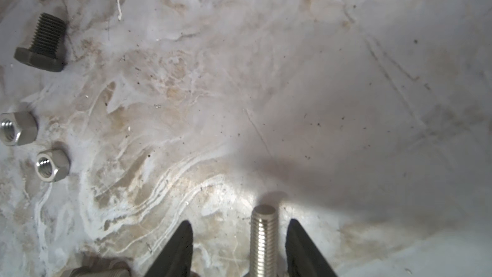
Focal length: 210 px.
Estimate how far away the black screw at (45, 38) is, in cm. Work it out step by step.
Actual size ~ 3.4 cm
Endpoints: (36, 67), (53, 16)
Apparent size = sqrt((53 - 36)**2 + (67 - 16)**2) = 54 px
Distance = focal length * actual size / apparent size = 210 * 3.4 / 54 = 13.2 cm
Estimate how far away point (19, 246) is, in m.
0.188
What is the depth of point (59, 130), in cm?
16.2
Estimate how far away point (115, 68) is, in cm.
14.4
